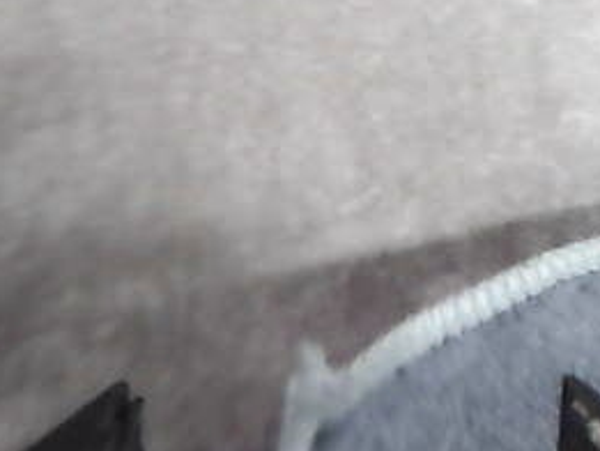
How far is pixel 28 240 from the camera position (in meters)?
0.137

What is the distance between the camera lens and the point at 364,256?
0.544 feet

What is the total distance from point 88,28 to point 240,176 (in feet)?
0.100

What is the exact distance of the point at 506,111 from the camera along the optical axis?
0.615 feet

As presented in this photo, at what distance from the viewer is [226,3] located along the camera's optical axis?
15.8 cm

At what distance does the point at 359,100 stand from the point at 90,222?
0.167 ft

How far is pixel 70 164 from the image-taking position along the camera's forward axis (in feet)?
0.465

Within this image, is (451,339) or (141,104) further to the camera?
(451,339)

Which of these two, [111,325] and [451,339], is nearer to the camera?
[111,325]

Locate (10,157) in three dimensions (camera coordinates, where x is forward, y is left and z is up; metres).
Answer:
(0.137, 0.038, 0.009)

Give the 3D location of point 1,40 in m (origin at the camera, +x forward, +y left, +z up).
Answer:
(0.139, 0.039, 0.025)

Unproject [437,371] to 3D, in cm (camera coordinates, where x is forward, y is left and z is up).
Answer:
(17.1, -2.3, -2.4)

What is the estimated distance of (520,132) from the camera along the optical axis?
18.9 centimetres

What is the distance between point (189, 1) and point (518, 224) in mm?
72

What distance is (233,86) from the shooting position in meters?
0.157

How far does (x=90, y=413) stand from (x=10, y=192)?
0.116 ft

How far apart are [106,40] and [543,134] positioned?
3.38 inches

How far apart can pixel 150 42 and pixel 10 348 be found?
0.154ft

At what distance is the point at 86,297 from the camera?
0.461 feet

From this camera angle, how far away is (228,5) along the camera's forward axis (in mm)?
158
